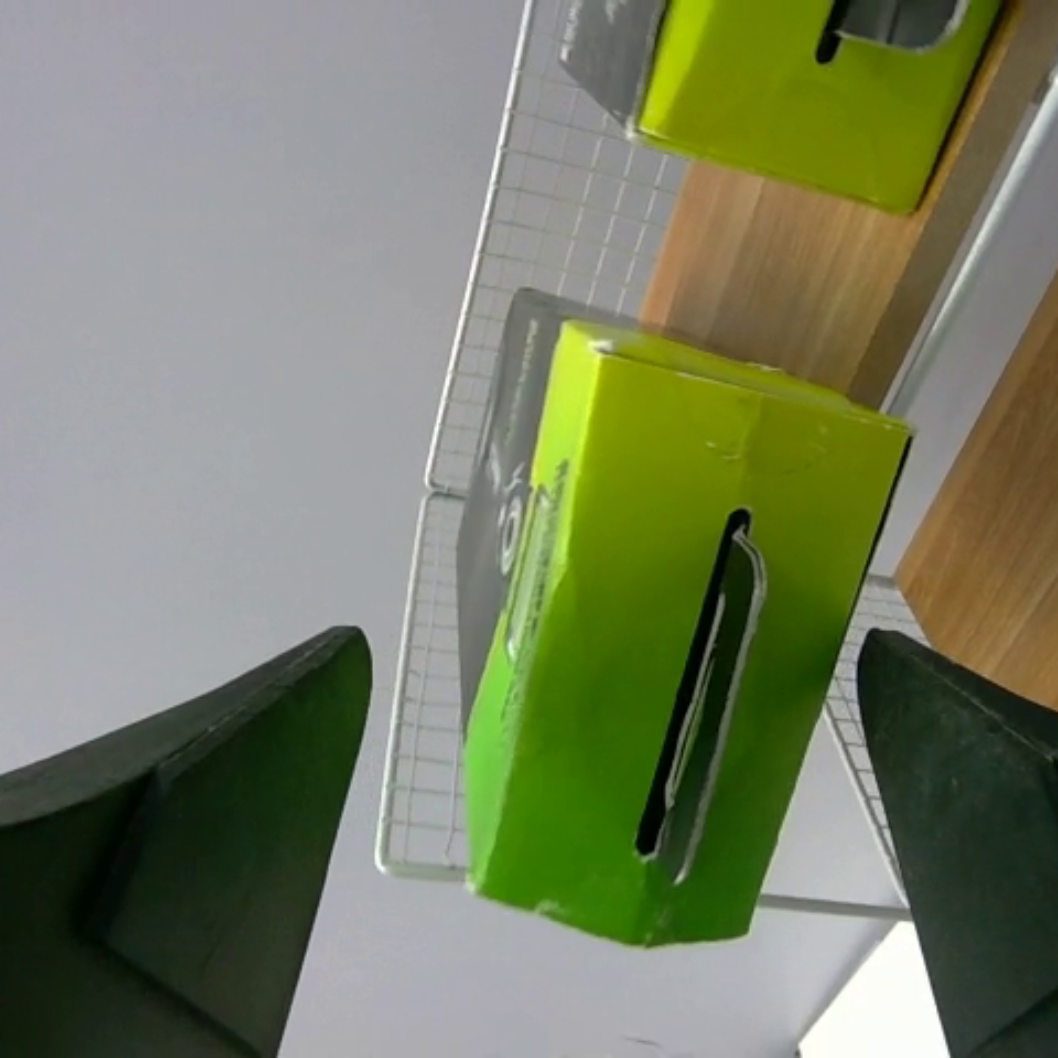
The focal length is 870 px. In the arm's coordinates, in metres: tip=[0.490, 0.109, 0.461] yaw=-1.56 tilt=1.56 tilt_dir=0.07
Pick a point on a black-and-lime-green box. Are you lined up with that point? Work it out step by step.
Black-and-lime-green box: at (818, 93)
Where the gripper would land, going straight down: (597, 635)
Error right in the picture: about 0.069 m
Error up in the picture: about 0.065 m
Picture right, in the arm's axes = (cos(yaw), sin(yaw)) = (cos(-1.56), sin(-1.56)) = (0.011, -1.000)
Picture up, in the arm's axes = (-sin(yaw), cos(yaw)) = (1.000, 0.011)
Move = error right * picture right + error up * picture up = 0.069 * (0.011, -1.000) + 0.065 * (1.000, 0.011) = (0.066, -0.068) m
New position = tip + move = (0.490, 0.109) + (0.066, -0.068) = (0.556, 0.041) m
Distance to move = sqrt(0.066^2 + (-0.068)^2) = 0.095 m
Lined up (within 0.02 m)? 0.095 >= 0.02, so no
